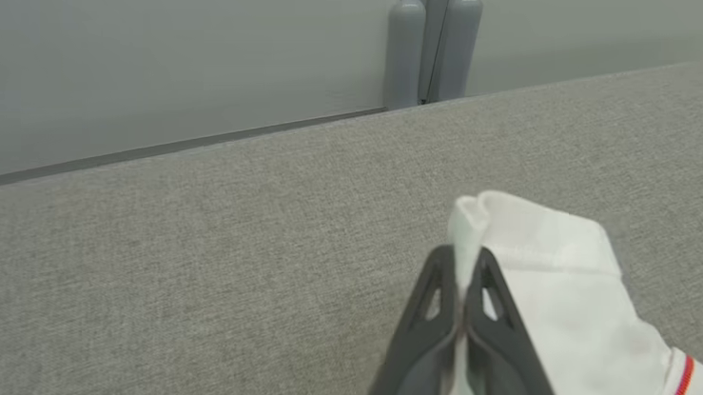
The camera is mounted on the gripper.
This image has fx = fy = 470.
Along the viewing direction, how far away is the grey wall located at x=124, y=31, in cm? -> 45.6
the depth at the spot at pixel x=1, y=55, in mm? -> 447
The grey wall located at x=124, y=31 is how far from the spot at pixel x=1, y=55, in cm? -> 9.8
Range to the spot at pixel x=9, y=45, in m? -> 0.441
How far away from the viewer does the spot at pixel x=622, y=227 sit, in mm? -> 202
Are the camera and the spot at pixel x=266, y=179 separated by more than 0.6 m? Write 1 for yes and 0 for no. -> 0
